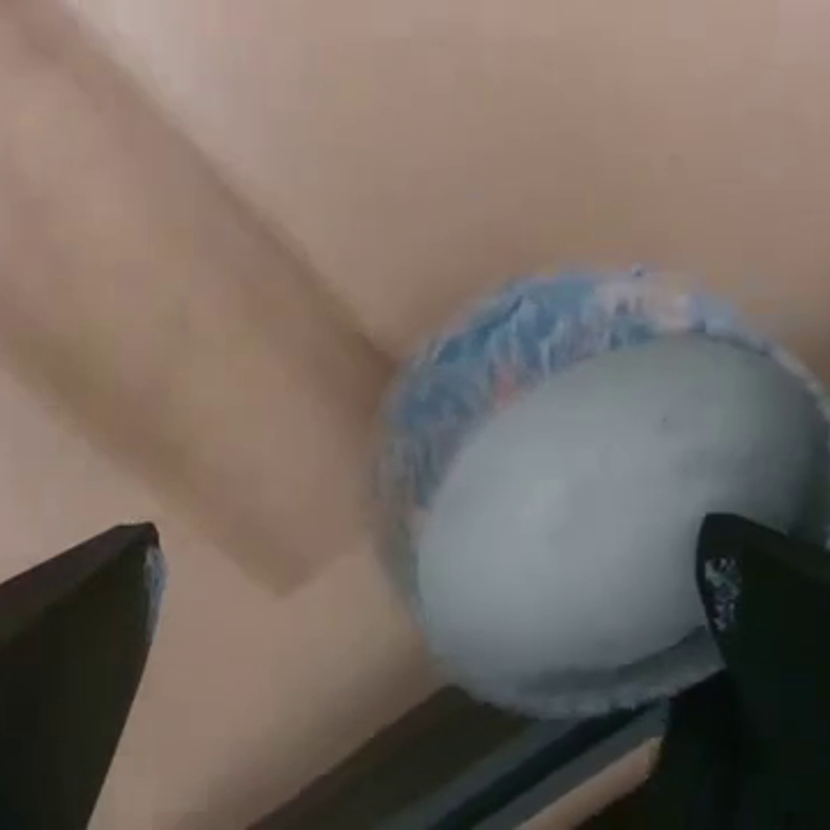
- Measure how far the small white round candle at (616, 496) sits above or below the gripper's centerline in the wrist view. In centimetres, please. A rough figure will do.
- I'd say 1 centimeter up.
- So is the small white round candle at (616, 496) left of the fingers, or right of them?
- I'd say right.
